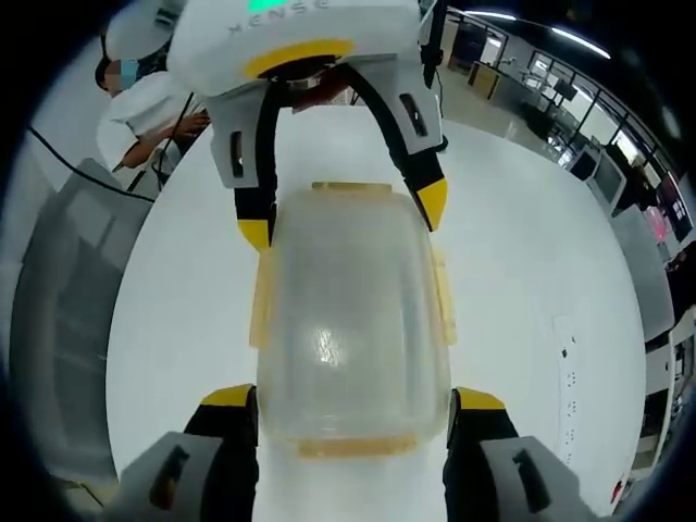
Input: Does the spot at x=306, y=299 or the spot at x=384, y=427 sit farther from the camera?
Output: the spot at x=306, y=299
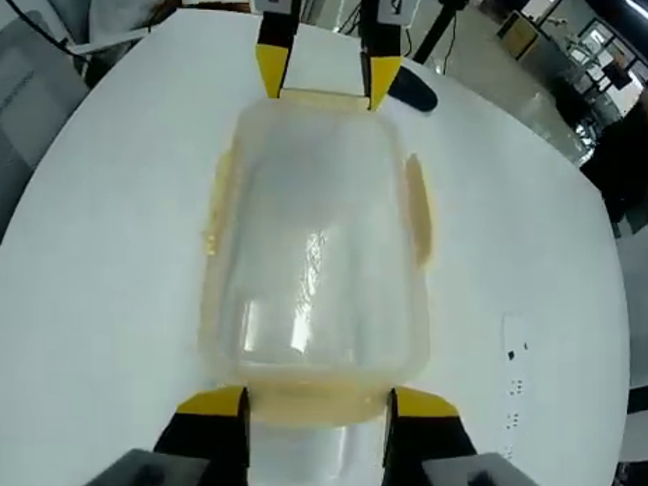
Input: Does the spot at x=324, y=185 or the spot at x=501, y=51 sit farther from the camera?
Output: the spot at x=501, y=51
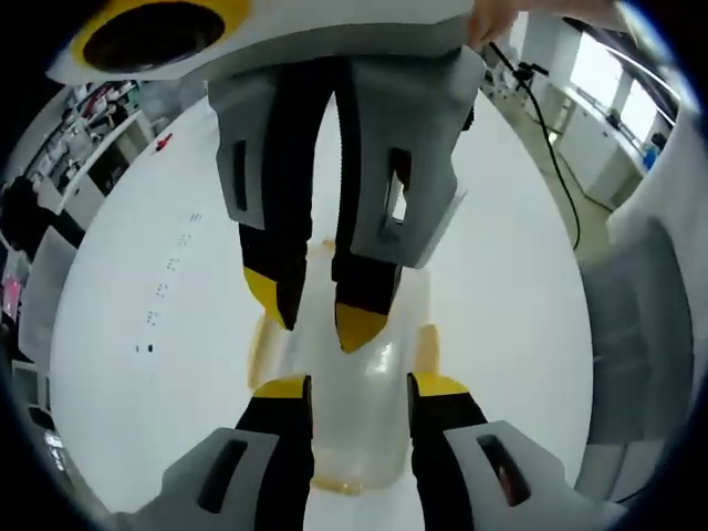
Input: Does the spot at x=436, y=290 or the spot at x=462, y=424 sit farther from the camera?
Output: the spot at x=436, y=290
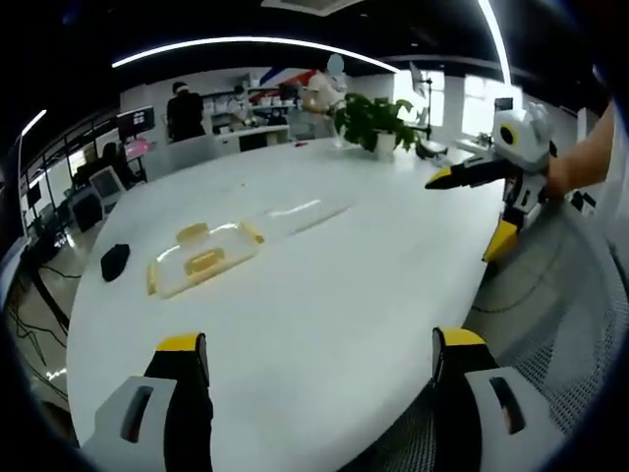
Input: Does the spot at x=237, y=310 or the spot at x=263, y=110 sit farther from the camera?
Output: the spot at x=263, y=110
